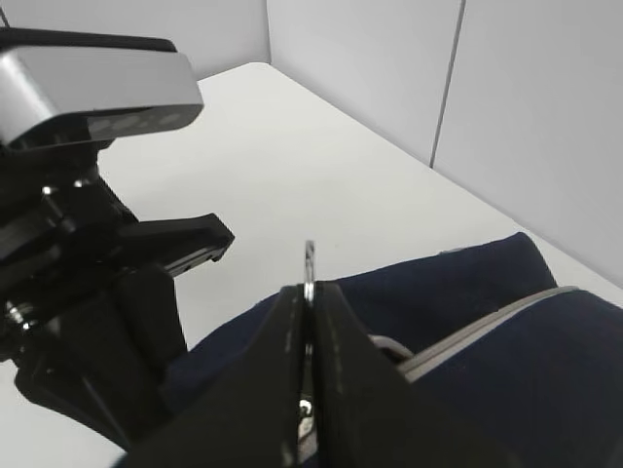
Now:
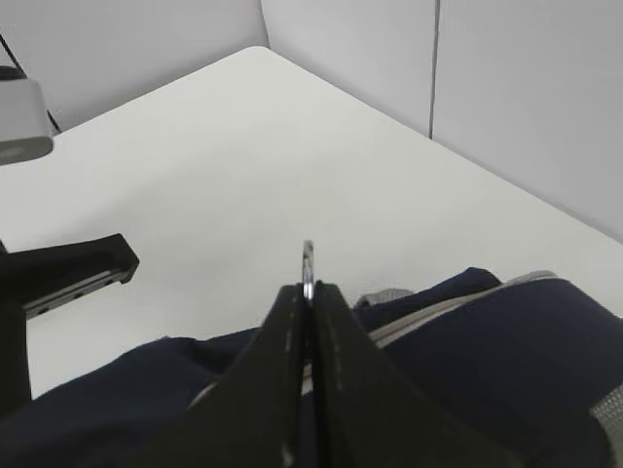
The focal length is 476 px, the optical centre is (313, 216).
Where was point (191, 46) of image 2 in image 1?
[197, 55]
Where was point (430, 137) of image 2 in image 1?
[431, 167]
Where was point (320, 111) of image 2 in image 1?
[325, 132]
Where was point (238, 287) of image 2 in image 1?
[248, 296]
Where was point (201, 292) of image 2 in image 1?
[210, 298]
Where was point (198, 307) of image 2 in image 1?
[207, 313]
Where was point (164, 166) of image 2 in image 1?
[170, 170]
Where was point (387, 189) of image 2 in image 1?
[392, 212]
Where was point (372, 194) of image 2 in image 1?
[377, 216]
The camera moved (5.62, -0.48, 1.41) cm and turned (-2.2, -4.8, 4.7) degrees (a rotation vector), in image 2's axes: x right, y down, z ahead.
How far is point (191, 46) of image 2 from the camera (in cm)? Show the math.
Match in image 1: (197, 55)
Lens distortion: small
Without the rotation = (197, 55) rotated by (2.2, 4.8, -4.7) degrees = (224, 46)
Parallax in x = 224 − 191 = 33 px
Pixels from centre = 224 − 313 = -89 px
Depth = (focal length × move right − pixels from centre × move ahead) / parallax = (476 × 5.62 − (-89) × 1.41) / 33 = (2675.12 − (-125.49)) / 33 = 2800.61 / 33 = 84.9 cm
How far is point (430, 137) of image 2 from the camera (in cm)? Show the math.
Match in image 1: (431, 167)
Lens distortion: small
Without the rotation = (431, 167) rotated by (2.2, 4.8, -4.7) degrees = (470, 136)
Parallax in x = 470 − 430 = 40 px
Pixels from centre = 470 − 313 = 157 px
Depth = (focal length × move right − pixels from centre × move ahead) / parallax = (476 × 5.62 − 157 × 1.41) / 40 = (2675.12 − 221.37) / 40 = 2453.75 / 40 = 61.3 cm
